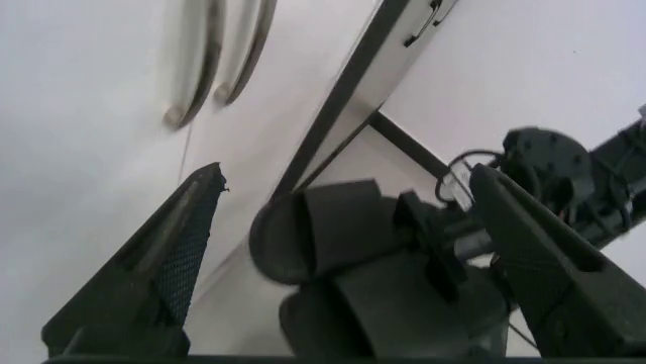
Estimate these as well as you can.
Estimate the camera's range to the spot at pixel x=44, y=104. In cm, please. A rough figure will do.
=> 13 cm
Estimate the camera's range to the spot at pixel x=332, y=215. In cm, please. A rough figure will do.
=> 33 cm
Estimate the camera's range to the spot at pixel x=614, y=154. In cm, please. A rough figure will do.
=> 33 cm
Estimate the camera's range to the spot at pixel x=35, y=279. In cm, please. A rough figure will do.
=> 18 cm
